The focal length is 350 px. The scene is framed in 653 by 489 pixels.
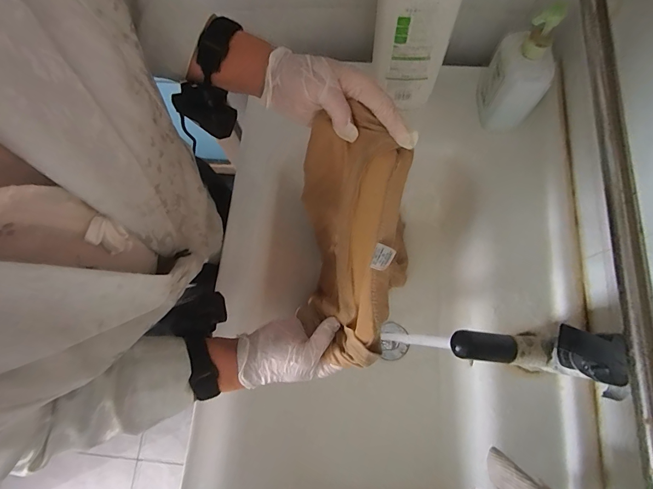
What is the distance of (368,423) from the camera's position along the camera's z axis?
0.586m

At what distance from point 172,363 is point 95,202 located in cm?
18.3

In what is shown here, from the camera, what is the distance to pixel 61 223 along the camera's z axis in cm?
22.2

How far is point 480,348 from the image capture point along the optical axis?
0.341 meters

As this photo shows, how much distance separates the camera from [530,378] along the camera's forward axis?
17.54 inches

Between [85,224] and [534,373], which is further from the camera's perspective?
[534,373]

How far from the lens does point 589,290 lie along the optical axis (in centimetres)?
44.1

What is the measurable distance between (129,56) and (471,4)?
524mm

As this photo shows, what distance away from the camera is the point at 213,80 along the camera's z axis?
34.6cm

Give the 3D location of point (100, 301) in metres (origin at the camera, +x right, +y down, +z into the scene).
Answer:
(-0.150, 0.038, 0.234)

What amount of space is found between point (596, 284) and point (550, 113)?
0.262 metres

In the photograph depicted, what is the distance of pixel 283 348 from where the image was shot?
1.183 feet

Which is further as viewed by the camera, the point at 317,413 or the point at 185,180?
the point at 317,413

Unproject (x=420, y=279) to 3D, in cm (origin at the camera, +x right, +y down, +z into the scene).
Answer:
(17.6, 6.5, 65.6)

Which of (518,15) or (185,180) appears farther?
(518,15)

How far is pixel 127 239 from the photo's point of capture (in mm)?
261

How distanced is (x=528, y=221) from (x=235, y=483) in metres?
0.564

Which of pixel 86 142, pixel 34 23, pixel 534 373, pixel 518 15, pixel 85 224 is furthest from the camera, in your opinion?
pixel 518 15

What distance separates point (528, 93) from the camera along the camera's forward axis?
1.507ft

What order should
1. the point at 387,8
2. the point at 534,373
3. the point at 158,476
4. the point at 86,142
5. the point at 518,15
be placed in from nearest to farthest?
the point at 86,142 < the point at 387,8 < the point at 534,373 < the point at 518,15 < the point at 158,476

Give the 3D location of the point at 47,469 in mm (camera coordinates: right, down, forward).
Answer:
(-915, 740, 1156)

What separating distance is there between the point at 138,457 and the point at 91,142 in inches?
52.66

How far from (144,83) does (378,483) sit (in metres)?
0.581
